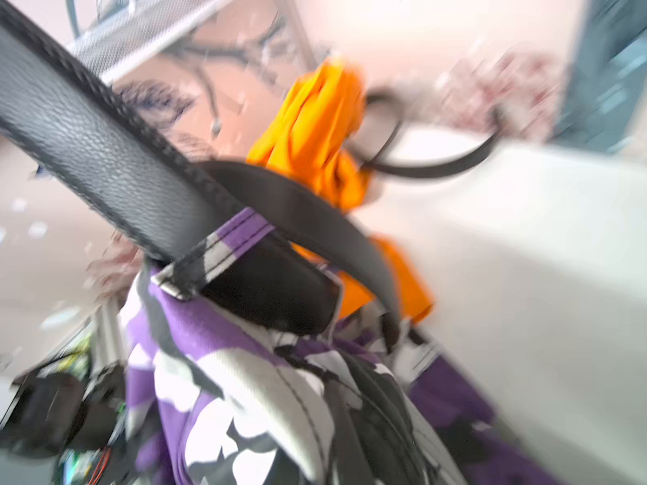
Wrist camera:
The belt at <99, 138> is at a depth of 83 mm.
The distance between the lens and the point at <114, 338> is 558 mm.
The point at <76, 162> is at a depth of 84 mm.
